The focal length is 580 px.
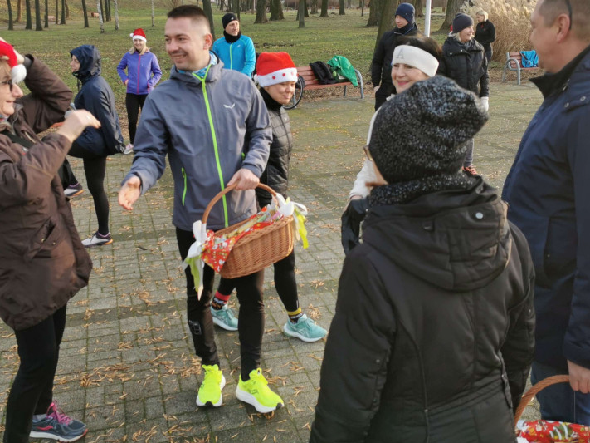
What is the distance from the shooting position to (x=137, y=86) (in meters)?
9.01

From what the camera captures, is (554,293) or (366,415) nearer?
(366,415)

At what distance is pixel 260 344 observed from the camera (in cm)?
341

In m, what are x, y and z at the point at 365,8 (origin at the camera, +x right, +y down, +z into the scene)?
(8.37, -25.28, 67.72)

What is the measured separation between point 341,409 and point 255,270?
161 centimetres

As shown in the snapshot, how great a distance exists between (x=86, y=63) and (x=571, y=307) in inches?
181

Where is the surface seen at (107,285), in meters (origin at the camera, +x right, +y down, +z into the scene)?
(-1.63, 0.55, 4.98)

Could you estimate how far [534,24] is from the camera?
220 cm

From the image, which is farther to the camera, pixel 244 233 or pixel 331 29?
pixel 331 29

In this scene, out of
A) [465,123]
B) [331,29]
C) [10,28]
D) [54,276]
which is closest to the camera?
[465,123]

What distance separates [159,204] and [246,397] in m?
4.11

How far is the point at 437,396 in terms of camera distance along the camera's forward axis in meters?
1.58

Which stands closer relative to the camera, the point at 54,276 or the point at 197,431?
the point at 54,276

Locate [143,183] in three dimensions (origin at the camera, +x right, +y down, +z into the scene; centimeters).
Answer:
(-76, -19, 286)

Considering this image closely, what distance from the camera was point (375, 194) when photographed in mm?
1547

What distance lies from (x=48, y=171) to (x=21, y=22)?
5537cm

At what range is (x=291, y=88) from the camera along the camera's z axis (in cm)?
384

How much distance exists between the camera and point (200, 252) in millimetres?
2898

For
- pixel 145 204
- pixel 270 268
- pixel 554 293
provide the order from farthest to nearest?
pixel 145 204 → pixel 270 268 → pixel 554 293

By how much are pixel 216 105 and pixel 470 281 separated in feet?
6.48

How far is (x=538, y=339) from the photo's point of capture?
7.49 ft

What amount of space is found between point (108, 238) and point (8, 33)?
36.9 meters

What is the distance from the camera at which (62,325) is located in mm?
2924
